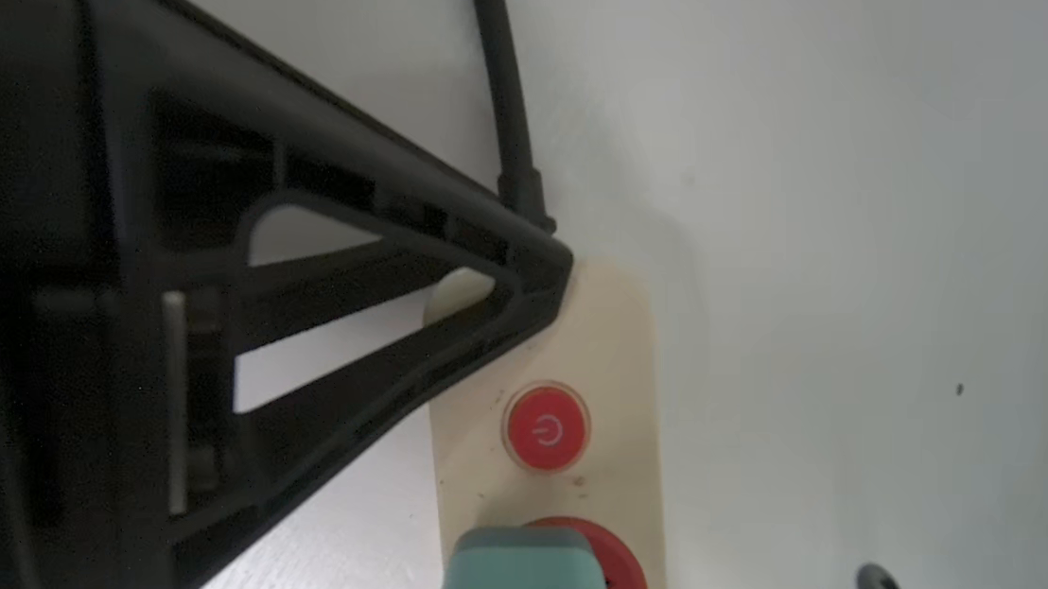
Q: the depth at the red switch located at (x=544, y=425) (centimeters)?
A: Around 12.4 centimeters
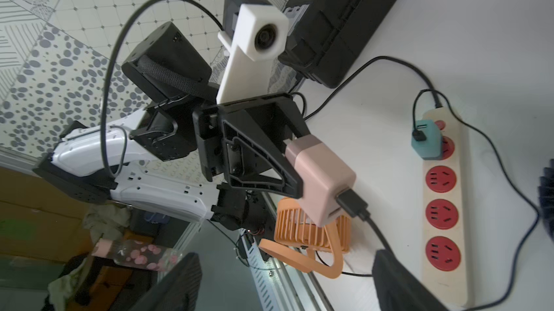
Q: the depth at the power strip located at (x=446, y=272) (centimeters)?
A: Around 26.0 centimeters
